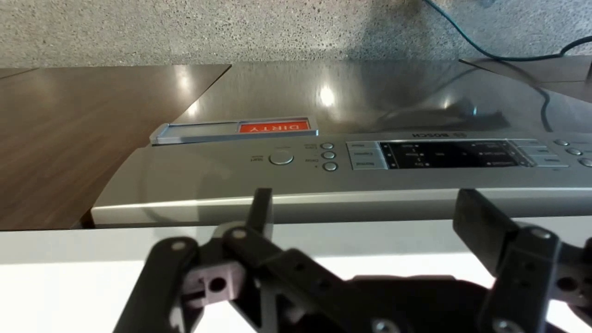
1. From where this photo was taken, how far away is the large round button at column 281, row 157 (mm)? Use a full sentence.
The picture puts the large round button at column 281, row 157 at a depth of 294 mm.
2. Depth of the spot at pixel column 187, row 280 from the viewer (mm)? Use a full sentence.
From where the picture was taken, the spot at pixel column 187, row 280 is about 96 mm away.
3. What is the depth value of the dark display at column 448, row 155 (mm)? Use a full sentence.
Measured from the camera, the dark display at column 448, row 155 is 295 mm away.
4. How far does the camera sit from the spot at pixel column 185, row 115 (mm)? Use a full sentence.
From the viewpoint of this photo, the spot at pixel column 185, row 115 is 459 mm away.
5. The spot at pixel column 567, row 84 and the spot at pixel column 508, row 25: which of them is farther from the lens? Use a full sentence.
Looking at the spot at pixel column 567, row 84 and the spot at pixel column 508, row 25, the one further back is the spot at pixel column 508, row 25.
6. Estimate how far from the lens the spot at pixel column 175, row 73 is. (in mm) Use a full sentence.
Seen from the camera, the spot at pixel column 175, row 73 lies at a depth of 763 mm.
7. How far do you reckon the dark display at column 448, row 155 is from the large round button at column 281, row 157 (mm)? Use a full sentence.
The estimated distance from the large round button at column 281, row 157 to the dark display at column 448, row 155 is 145 mm.
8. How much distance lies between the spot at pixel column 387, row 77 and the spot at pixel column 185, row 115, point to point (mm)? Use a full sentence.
The Euclidean distance from the spot at pixel column 387, row 77 to the spot at pixel column 185, row 115 measures 423 mm.
